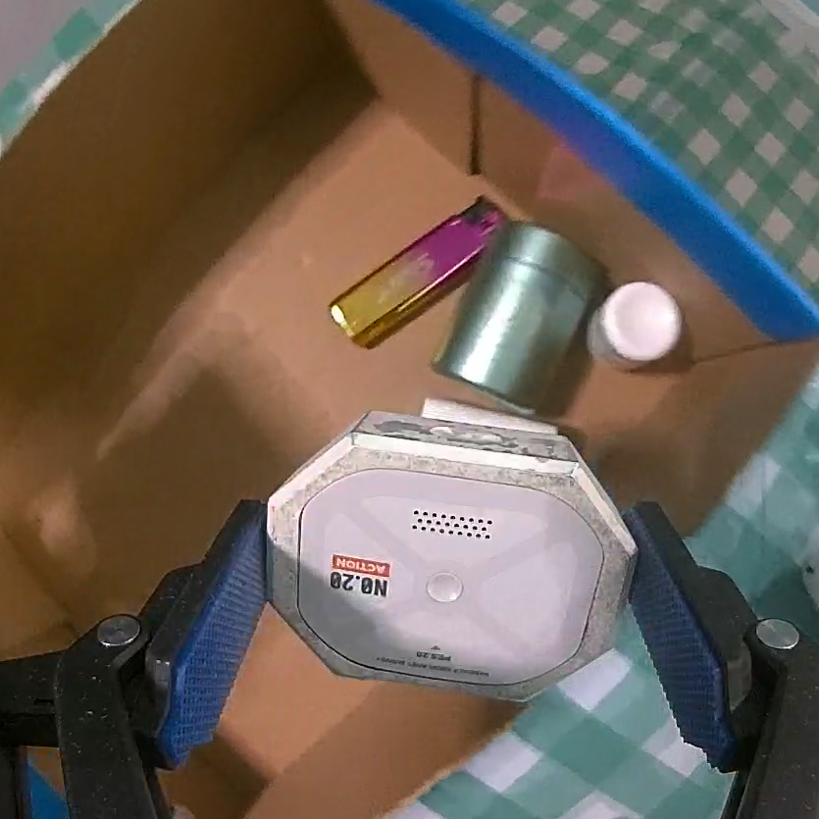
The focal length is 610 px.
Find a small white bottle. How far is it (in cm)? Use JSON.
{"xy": [638, 323], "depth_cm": 19.7}
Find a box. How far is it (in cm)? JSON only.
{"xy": [120, 354], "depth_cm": 25.4}
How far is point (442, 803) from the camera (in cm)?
22.9
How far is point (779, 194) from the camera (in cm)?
58.6
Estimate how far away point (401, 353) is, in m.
0.249
